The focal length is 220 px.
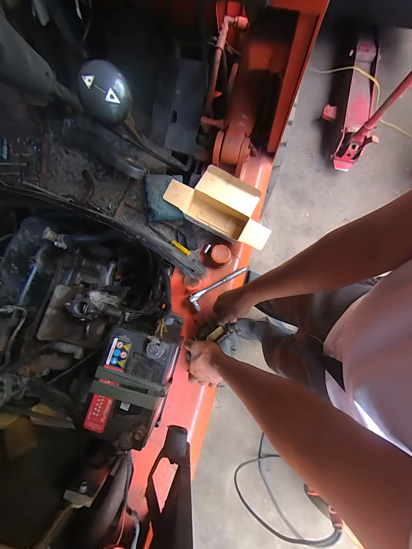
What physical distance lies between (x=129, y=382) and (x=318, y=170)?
65.16 inches

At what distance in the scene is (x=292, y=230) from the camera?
138.5 cm

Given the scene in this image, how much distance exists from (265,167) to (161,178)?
1.064 feet

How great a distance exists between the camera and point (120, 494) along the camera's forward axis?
53.9cm

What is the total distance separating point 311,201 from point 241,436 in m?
1.437

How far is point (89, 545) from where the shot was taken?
1.635ft

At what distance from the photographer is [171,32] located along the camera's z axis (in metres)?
0.580

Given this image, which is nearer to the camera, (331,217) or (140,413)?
(140,413)

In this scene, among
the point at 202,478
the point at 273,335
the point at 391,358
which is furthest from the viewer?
the point at 202,478

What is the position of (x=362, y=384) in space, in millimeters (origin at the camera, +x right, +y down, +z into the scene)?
(200, 141, 290)

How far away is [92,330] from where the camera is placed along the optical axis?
1.937 feet

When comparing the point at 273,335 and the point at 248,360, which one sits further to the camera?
the point at 248,360

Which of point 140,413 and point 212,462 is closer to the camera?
point 140,413

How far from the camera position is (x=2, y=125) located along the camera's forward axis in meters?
0.687

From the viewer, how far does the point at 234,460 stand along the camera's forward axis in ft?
3.751

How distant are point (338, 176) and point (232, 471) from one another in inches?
71.58

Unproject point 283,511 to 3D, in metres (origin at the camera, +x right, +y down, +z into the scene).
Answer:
(0.382, 1.180, 1.123)

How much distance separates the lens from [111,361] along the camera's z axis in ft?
1.315

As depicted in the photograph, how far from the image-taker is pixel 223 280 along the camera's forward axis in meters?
0.648

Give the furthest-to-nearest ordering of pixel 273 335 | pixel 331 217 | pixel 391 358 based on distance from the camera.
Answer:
1. pixel 331 217
2. pixel 273 335
3. pixel 391 358

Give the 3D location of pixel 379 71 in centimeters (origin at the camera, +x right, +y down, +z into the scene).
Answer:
(114.3, -134.8, 147.1)

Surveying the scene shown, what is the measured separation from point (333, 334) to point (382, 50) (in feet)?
6.479

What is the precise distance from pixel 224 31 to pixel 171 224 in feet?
1.642
